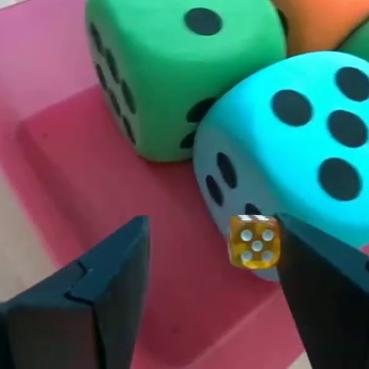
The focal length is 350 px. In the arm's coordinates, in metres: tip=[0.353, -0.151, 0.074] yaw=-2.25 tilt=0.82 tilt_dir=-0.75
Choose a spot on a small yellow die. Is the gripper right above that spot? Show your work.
Small yellow die: at (255, 242)
Where the gripper would land: (218, 234)
Error right in the picture ≈ 0.009 m
Error up in the picture ≈ -0.004 m
Picture right, in the arm's axes = (cos(yaw), sin(yaw)) = (cos(-2.25), sin(-2.25)) = (-0.628, -0.778)
Picture up, in the arm's axes = (-sin(yaw), cos(yaw)) = (0.778, -0.628)
Move = error right × picture right + error up × picture up = 0.009 × (-0.628, -0.778) + (-0.004) × (0.778, -0.628) = (-0.009, -0.004) m
New position = tip + move = (0.353, -0.151) + (-0.009, -0.004) = (0.344, -0.155) m
Distance to move = √((-0.009)² + (-0.004)²) = 0.010 m
Lined up (within 0.02 m)? 0.010 < 0.02, so yes
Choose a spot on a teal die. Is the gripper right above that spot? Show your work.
Teal die: at (327, 134)
Where the gripper would land: (218, 234)
Error right in the picture ≈ 0.044 m
Error up in the picture ≈ 0.042 m
Picture right, in the arm's axes = (cos(yaw), sin(yaw)) = (cos(-2.25), sin(-2.25)) = (-0.628, -0.778)
Picture up, in the arm's axes = (-sin(yaw), cos(yaw)) = (0.778, -0.628)
Move = error right × picture right + error up × picture up = 0.044 × (-0.628, -0.778) + 0.042 × (0.778, -0.628) = (0.005, -0.061) m
New position = tip + move = (0.353, -0.151) + (0.005, -0.061) = (0.358, -0.212) m
Distance to move = √(0.005² + (-0.061)²) = 0.061 m
Lined up (within 0.02 m)? 0.061 ≥ 0.02, so no
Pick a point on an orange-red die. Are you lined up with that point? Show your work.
Orange-red die: at (327, 10)
Where the gripper would land: (218, 234)
Error right in the picture ≈ 0.058 m
Error up in the picture ≈ 0.113 m
Picture right, in the arm's axes = (cos(yaw), sin(yaw)) = (cos(-2.25), sin(-2.25)) = (-0.628, -0.778)
Picture up, in the arm's axes = (-sin(yaw), cos(yaw)) = (0.778, -0.628)
Move = error right × picture right + error up × picture up = 0.058 × (-0.628, -0.778) + 0.113 × (0.778, -0.628) = (0.051, -0.116) m
New position = tip + move = (0.353, -0.151) + (0.051, -0.116) = (0.404, -0.267) m
Distance to move = √(0.051² + (-0.116)²) = 0.127 m
Lined up (within 0.02 m)? 0.127 ≥ 0.02, so no
